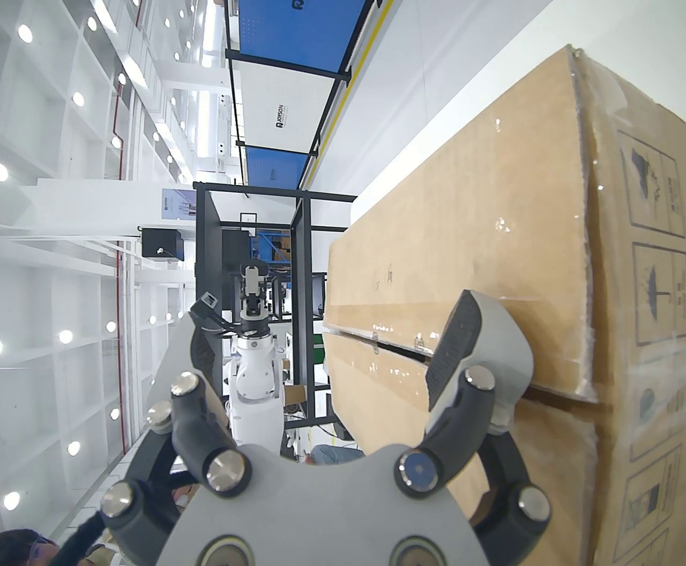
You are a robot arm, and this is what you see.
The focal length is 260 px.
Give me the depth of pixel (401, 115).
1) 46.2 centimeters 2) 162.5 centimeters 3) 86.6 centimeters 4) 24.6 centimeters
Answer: 2
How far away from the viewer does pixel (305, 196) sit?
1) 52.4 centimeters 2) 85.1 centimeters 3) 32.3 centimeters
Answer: 2
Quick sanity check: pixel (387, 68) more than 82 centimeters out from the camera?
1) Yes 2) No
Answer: 1
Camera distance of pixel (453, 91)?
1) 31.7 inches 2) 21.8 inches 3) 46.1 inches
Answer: 3
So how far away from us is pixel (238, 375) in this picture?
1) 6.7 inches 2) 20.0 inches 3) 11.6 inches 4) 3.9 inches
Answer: 2
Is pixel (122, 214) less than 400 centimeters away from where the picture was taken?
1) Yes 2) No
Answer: 1
